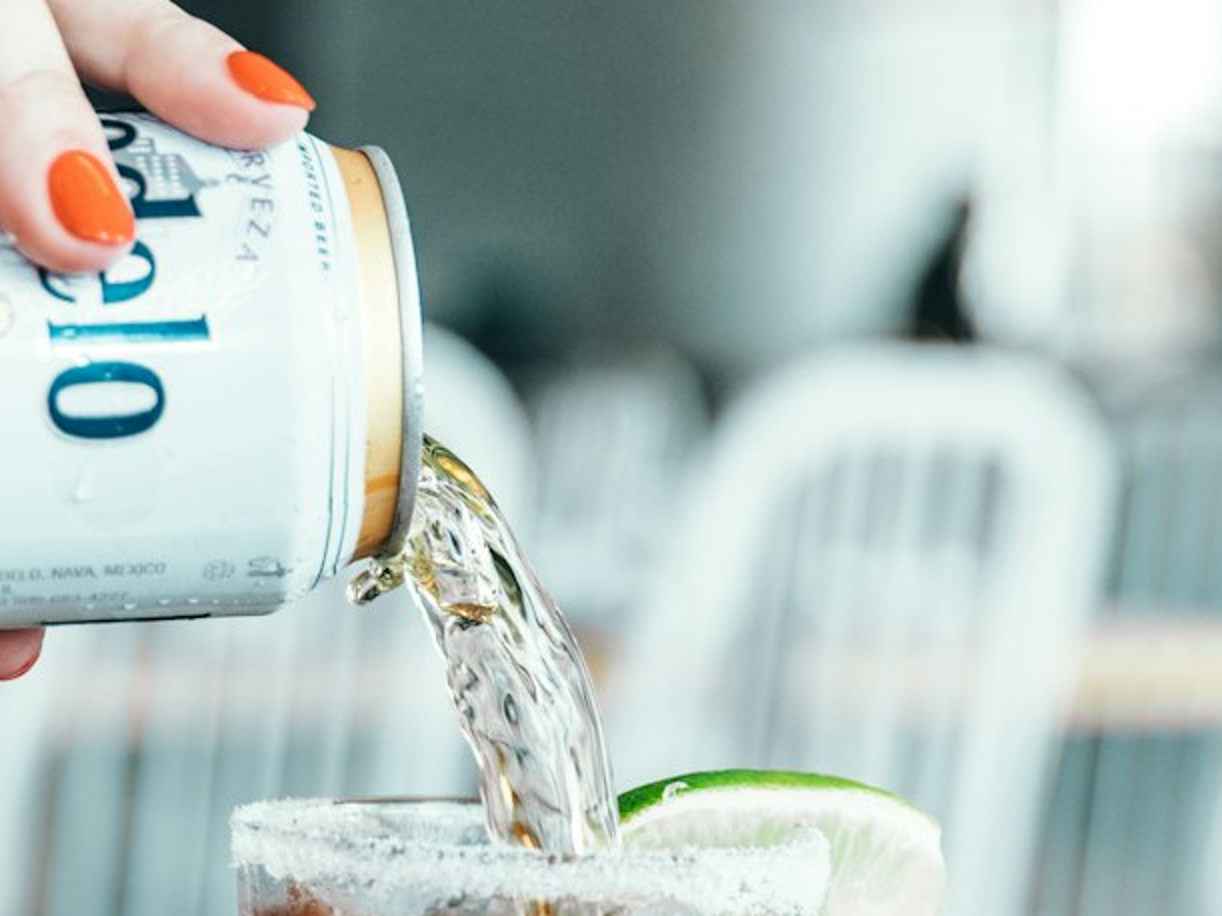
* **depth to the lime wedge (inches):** 25.1
